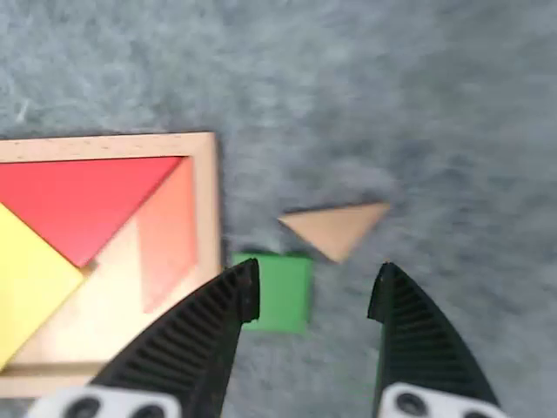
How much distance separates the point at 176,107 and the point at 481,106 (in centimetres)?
13.4

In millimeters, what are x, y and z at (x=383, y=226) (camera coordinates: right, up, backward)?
(44, -8, -182)

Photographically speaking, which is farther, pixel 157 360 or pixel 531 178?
pixel 531 178

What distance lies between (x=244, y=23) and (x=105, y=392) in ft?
0.486

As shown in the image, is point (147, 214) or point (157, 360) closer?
point (157, 360)

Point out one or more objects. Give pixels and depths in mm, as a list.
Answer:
- green square [278,292]: 178 mm
- tan triangle [335,227]: 175 mm

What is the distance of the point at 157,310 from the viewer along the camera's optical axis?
0.609 feet

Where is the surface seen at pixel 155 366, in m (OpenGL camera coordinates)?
(-0.028, -0.033, -0.082)

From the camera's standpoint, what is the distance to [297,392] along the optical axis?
0.194 metres

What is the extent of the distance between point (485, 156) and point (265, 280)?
114 millimetres

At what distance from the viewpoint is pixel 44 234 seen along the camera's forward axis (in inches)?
6.89

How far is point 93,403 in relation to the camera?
7.2 centimetres

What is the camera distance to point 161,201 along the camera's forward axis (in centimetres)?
17.3

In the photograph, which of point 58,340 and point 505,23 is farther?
point 58,340

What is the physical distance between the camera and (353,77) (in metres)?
0.171

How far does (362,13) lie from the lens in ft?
0.549

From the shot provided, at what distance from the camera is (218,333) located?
3.72 inches

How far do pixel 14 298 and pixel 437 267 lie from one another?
19.6 centimetres
